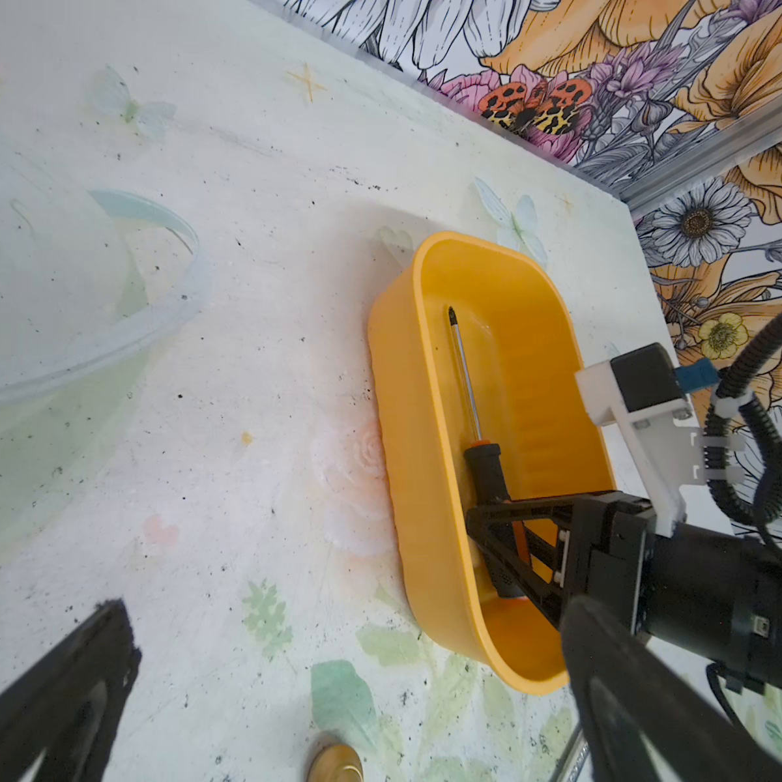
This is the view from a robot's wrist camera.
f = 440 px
Relative to the gripper, the screwdriver is on the right.
The forward offset of the screwdriver from the gripper's fingertips along the approach axis is 0.19 meters.
